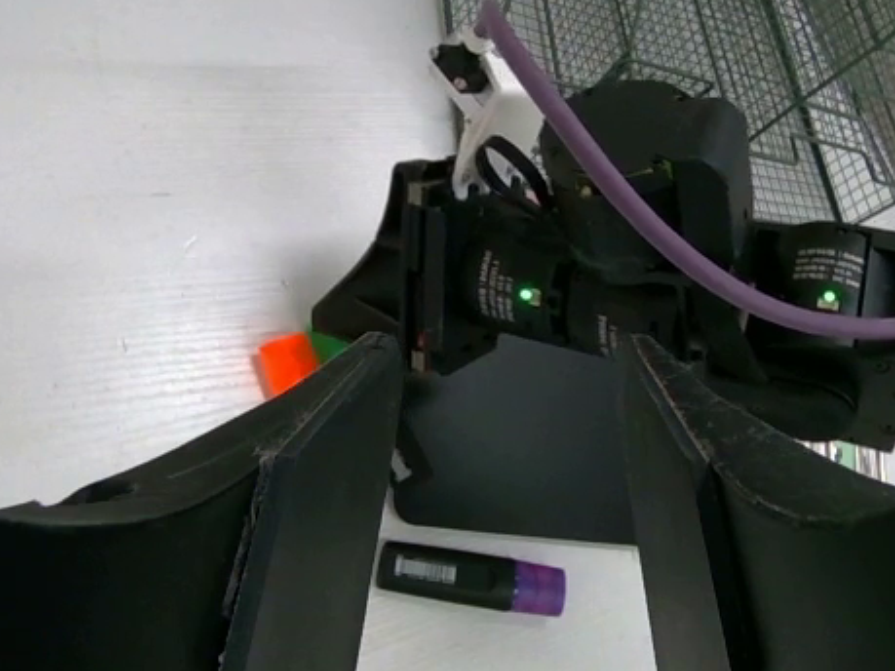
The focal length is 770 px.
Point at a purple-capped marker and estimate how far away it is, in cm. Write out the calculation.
Pixel: (459, 576)
Opposite edges: (468, 603), (476, 555)
Span in pixels = sqrt((476 - 468)**2 + (603 - 555)**2) = 49 px
Actual span ~ 2.4 cm
Depth = focal length * actual span / span in pixels = 770 * 2.4 / 49 = 37.7 cm
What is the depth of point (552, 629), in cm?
41.8
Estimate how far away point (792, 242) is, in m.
0.291
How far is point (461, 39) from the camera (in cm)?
33.0
